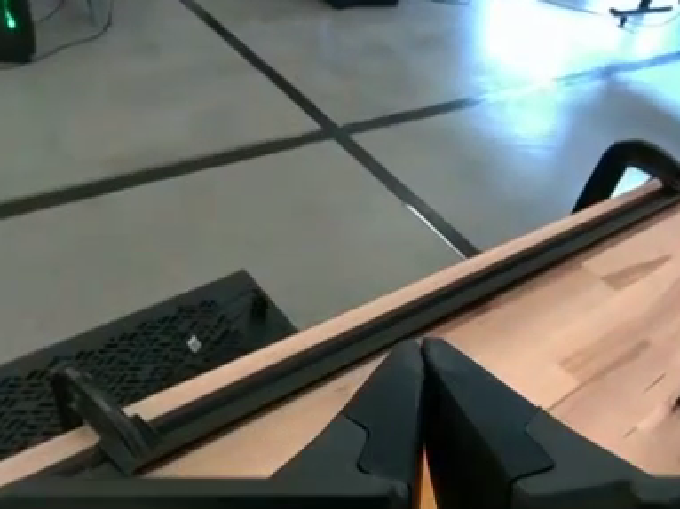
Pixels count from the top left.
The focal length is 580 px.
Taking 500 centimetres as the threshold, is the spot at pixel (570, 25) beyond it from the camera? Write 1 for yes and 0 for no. 0
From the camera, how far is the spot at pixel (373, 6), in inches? It's about 136.6 inches away.
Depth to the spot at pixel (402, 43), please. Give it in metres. I'd say 3.139 metres.
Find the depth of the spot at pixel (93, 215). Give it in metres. 1.759 metres.
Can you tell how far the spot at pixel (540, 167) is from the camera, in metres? It's 2.396 metres away.
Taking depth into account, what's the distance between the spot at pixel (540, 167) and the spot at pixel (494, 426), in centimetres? Around 250.1 centimetres.
